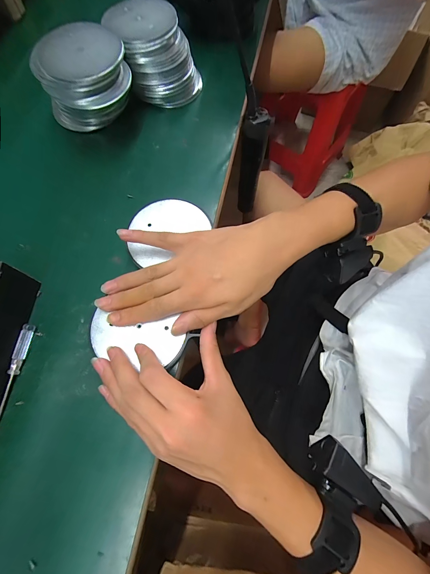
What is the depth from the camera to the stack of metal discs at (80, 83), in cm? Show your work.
Edges: (80, 21), (80, 132)
True span parallel to the image plane ≈ 13.8 cm
Apparent span = 132 − 21 = 111 px
Focal length ≈ 270 px
Depth = focal length × true span ÷ apparent span = 270 × 13.8 ÷ 111 = 33.6 cm
